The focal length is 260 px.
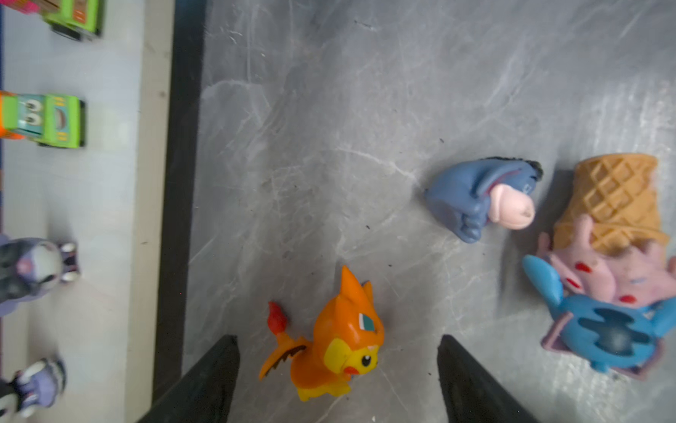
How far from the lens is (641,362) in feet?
0.290

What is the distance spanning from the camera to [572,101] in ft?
0.383

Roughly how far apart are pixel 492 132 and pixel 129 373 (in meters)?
0.247

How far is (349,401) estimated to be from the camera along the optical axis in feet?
0.564

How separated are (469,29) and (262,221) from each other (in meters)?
0.170

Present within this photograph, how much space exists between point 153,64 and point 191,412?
162mm

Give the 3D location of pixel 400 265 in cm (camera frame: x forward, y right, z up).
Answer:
(15.3, 3.7, -3.0)

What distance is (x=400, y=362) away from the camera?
0.514ft

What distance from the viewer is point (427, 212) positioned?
0.146 metres

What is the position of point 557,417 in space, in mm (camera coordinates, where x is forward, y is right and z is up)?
(127, 107, -94)

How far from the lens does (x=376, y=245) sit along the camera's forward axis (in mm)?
159

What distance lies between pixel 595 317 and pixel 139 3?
249 mm

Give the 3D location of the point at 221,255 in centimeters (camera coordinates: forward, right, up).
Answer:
(21.2, -9.6, -3.4)

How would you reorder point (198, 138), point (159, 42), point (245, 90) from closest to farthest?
point (159, 42)
point (245, 90)
point (198, 138)

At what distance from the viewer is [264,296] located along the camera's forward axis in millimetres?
196

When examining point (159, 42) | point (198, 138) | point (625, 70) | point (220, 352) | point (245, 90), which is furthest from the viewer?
point (198, 138)

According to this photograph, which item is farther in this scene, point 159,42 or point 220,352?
point 159,42

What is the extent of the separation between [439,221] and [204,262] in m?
0.190

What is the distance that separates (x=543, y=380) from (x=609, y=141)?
0.361ft

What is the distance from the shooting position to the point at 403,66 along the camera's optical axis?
14.6 cm

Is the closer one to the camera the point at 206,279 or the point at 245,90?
the point at 245,90

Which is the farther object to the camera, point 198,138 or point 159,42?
point 198,138

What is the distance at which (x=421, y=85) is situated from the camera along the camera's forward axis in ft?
0.468
